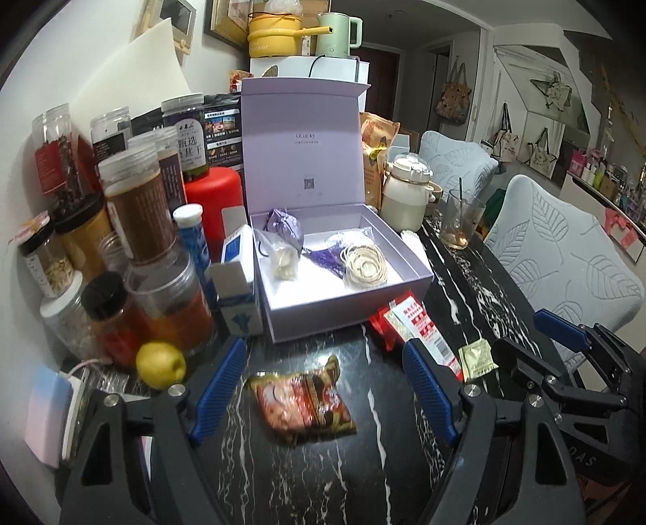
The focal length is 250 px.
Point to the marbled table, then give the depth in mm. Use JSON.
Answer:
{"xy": [464, 283], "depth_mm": 392}

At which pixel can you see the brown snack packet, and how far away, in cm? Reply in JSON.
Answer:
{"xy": [301, 398], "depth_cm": 19.7}

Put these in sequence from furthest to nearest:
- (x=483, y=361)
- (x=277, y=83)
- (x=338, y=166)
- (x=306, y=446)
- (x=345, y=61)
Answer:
(x=345, y=61)
(x=338, y=166)
(x=277, y=83)
(x=483, y=361)
(x=306, y=446)

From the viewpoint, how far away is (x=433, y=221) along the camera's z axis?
0.57m

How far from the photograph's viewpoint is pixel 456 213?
17.02 inches

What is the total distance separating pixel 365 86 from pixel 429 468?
1.831 feet

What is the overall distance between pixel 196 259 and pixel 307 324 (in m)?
0.15

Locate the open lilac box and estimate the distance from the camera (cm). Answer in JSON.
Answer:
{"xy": [347, 283], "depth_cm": 36.8}

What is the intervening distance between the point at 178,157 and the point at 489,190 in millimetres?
2354

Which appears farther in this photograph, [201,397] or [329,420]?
[329,420]

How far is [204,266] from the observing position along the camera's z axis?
26.6cm

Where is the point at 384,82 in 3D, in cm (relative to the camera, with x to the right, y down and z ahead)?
(95.1, -289.1, 285.7)

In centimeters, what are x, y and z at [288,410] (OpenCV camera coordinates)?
(-2.8, 11.7, 18.7)

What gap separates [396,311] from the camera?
0.905 feet

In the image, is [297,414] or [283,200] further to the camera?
[283,200]

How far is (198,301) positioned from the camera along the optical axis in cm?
24.2

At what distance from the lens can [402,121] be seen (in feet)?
9.97

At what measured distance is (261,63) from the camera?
73.8 cm

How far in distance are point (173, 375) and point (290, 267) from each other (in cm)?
23.0

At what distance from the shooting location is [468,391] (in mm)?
69
